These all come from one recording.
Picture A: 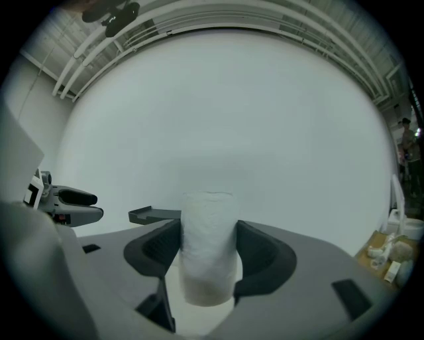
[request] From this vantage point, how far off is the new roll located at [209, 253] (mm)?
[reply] 78 millimetres.
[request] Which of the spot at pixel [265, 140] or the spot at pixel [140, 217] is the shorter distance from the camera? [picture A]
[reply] The spot at pixel [140, 217].
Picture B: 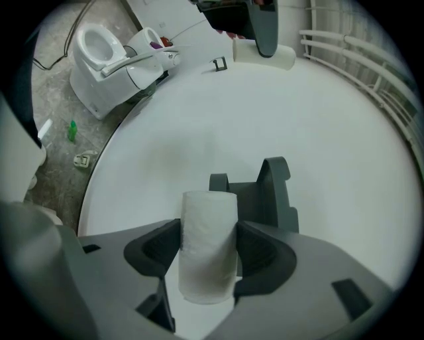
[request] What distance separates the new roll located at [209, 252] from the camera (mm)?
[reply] 74 millimetres.
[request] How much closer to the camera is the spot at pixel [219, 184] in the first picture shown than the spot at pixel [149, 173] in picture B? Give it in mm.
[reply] 44 millimetres.
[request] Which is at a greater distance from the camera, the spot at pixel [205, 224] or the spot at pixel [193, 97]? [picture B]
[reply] The spot at pixel [193, 97].
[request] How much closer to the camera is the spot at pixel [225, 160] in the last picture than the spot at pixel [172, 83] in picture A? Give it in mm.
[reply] 85 millimetres.
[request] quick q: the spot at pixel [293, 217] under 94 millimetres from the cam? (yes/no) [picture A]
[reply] No.
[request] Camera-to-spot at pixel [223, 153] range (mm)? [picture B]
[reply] 233 millimetres.
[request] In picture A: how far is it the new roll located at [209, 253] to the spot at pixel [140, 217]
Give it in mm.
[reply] 163 millimetres.
